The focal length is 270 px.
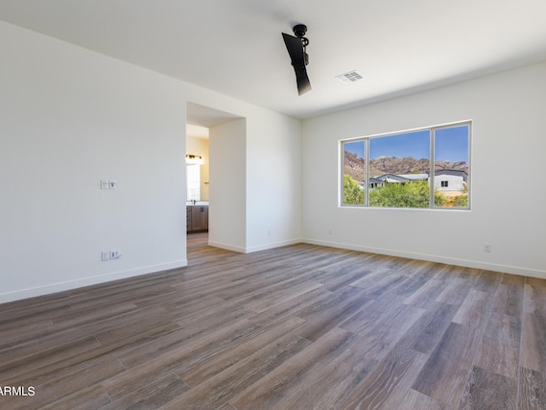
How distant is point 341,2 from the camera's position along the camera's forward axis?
7.91ft

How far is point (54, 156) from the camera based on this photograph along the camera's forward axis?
9.71ft

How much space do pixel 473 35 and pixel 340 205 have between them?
3.36 metres

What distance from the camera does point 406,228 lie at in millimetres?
4692

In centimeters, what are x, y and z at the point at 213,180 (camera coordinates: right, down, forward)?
(-123, -52, 563)

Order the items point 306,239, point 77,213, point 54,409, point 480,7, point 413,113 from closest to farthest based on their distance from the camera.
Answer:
point 54,409 → point 480,7 → point 77,213 → point 413,113 → point 306,239

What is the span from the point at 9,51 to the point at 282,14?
274 cm

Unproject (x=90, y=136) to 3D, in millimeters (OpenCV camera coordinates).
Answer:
(-2157, -805, 3211)

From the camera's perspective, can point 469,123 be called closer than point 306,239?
Yes

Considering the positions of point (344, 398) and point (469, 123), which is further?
point (469, 123)

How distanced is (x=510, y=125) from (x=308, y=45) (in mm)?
2973

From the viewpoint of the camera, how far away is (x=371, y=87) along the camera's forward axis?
14.0ft

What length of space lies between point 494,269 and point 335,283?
2449 mm

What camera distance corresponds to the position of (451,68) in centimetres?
364

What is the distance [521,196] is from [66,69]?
19.1ft

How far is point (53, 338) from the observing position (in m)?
2.03

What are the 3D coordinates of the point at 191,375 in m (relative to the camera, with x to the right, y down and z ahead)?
(-0.48, 1.01, 1.60)

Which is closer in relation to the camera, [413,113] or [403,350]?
[403,350]

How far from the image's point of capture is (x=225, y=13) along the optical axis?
256cm

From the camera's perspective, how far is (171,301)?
273 centimetres

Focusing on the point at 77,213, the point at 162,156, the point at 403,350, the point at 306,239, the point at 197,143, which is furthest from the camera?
the point at 197,143

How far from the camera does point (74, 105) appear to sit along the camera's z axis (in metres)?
3.09

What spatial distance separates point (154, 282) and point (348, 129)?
14.3 feet
